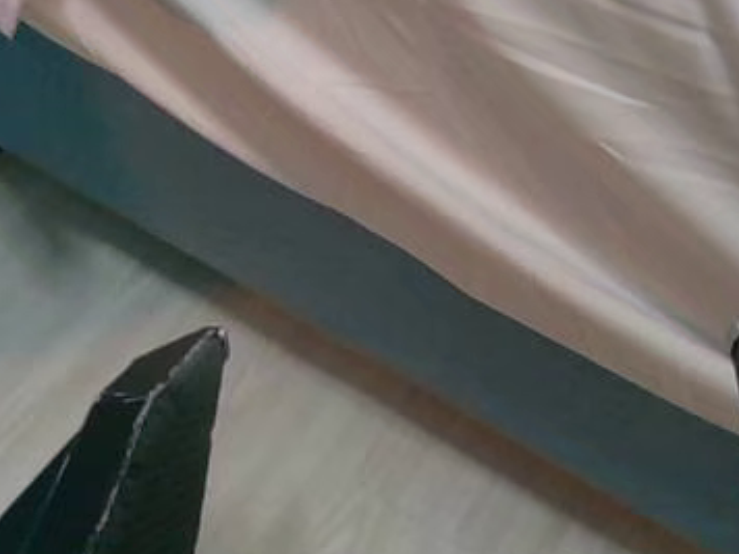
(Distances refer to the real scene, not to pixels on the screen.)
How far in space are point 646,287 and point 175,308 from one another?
481mm

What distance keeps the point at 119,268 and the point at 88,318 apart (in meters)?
0.053

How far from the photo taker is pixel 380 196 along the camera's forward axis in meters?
0.348

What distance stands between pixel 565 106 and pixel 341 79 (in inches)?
3.63

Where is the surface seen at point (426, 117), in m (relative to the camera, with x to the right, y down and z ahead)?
(0.022, -0.061, 0.315)

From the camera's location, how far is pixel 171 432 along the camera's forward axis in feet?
0.303

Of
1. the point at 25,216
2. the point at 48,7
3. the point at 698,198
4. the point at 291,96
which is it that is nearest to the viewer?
the point at 698,198

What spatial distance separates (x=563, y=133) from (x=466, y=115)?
0.038m

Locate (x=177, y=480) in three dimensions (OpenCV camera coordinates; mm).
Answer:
(-21, 22, 93)

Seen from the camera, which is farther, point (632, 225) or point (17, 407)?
point (17, 407)

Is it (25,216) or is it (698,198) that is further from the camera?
(25,216)

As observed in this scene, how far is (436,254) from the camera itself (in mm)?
360

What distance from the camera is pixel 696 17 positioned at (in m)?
0.238

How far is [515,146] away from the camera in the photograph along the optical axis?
300 mm

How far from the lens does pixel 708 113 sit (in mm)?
252

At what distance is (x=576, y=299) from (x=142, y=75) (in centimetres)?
21.9

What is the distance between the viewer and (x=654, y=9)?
243 mm

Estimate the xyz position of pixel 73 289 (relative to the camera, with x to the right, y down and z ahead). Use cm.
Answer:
(-25.4, 1.0, 72.3)

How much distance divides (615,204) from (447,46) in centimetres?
8.1

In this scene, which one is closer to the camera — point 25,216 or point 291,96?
point 291,96

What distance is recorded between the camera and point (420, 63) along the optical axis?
30.0 centimetres

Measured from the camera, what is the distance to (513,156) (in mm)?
303

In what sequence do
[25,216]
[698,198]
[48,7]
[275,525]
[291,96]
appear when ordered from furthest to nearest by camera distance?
1. [25,216]
2. [275,525]
3. [48,7]
4. [291,96]
5. [698,198]
